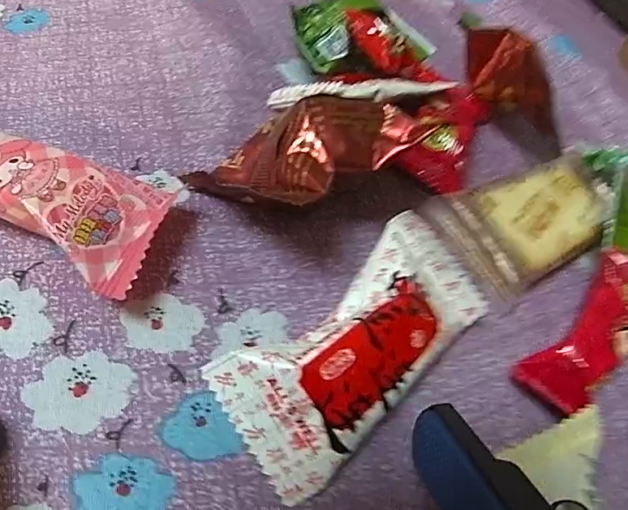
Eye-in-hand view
In terms of distance from the camera, does point (358, 461) exceed point (593, 20)?
a) Yes
b) No
b
quick q: point (351, 508) under 20 cm from the cam?
a) No
b) Yes
b
What distance is point (49, 347) from the camera at?
a) 19 cm
b) 11 cm
c) 30 cm
b
what depth is point (240, 469) at
a) 53 cm
b) 115 cm
c) 11 cm
d) 24 cm
c
how far point (392, 1) from point (351, 508)
a) 25 cm
b) 13 cm
a
Can you tell how far point (392, 1) is from the camera?
a) 12 cm
b) 26 cm
b
What distance separates point (157, 127) from the camera?
a) 16 cm
b) 28 cm
a
